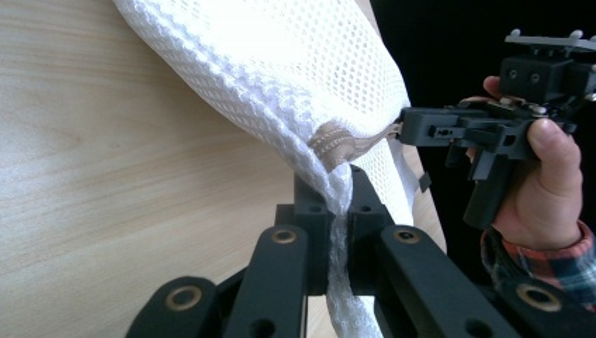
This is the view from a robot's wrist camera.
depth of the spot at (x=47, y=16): 14.0 cm
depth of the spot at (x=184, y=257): 16.2 cm
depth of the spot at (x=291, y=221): 8.4 cm
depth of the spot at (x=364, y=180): 10.1 cm
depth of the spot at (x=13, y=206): 11.8 cm
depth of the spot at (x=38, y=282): 11.9 cm
